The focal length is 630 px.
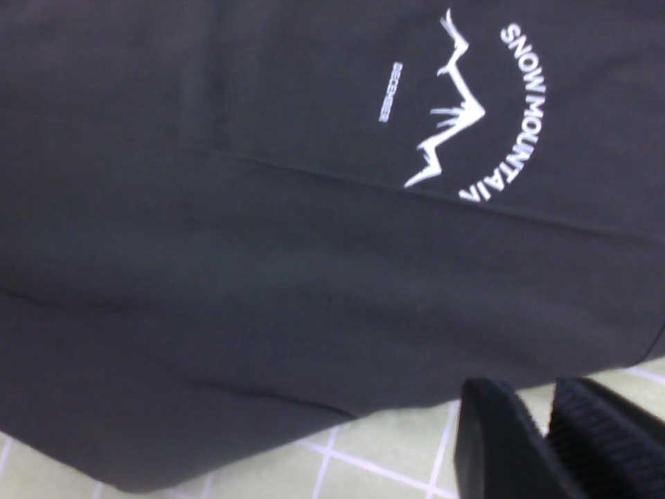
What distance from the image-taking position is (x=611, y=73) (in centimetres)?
31.6

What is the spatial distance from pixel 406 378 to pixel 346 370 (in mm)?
28

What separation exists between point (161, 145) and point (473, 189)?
158 mm

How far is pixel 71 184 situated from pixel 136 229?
42mm

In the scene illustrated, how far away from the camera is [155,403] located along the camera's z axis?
298 mm

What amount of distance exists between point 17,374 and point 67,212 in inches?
3.31

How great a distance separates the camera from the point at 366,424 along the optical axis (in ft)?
0.963

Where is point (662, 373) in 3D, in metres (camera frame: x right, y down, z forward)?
(0.149, 0.056, 0.294)

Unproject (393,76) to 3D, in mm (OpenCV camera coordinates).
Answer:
(30, -86, 318)

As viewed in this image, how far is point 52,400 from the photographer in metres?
0.301

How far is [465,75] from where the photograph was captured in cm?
31.7

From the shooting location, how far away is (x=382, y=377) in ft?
0.971

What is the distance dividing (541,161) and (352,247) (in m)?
0.100

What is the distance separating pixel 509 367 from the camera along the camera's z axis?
0.971 ft

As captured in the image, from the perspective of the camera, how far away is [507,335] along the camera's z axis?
299 millimetres

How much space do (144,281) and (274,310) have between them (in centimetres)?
6.7

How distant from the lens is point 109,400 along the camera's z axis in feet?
0.982

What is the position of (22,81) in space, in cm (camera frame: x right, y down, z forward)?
(-16.3, -8.8, 32.6)
